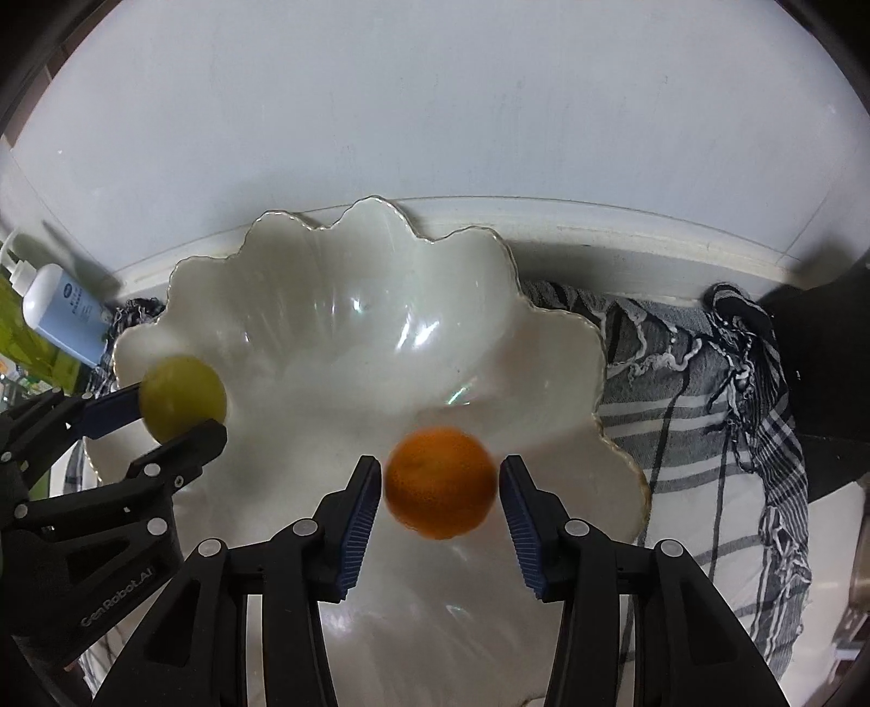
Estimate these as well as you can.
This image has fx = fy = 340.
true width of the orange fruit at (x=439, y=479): 3.8 centimetres
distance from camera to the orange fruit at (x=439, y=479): 10.2 centimetres
